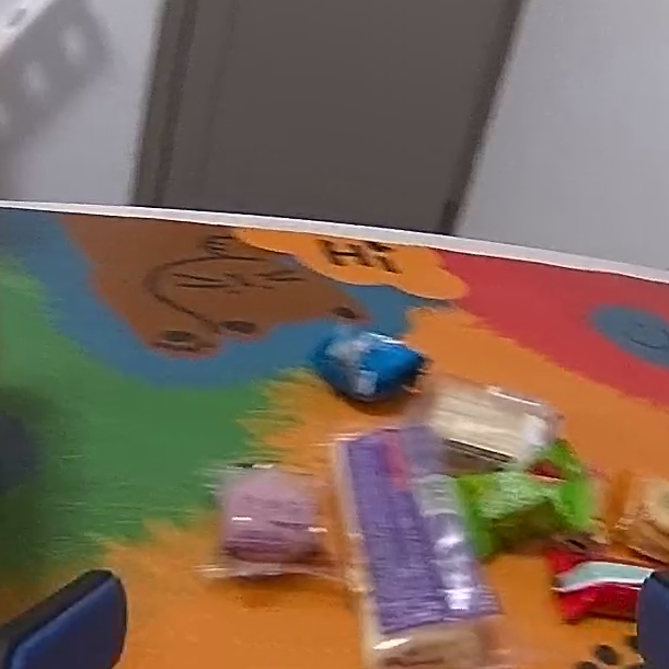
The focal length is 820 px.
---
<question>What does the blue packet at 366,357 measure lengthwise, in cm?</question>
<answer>5.2</answer>
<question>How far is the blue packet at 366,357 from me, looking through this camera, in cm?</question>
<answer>39.4</answer>
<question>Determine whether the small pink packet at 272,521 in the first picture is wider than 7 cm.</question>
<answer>No</answer>
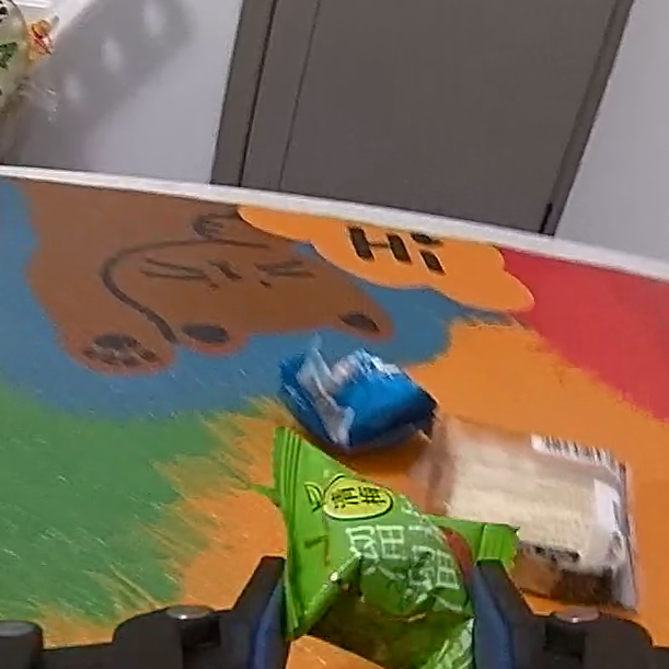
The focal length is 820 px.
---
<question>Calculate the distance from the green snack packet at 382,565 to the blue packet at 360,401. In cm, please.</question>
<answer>13.0</answer>
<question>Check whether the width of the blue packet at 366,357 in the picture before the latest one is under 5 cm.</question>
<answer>Yes</answer>
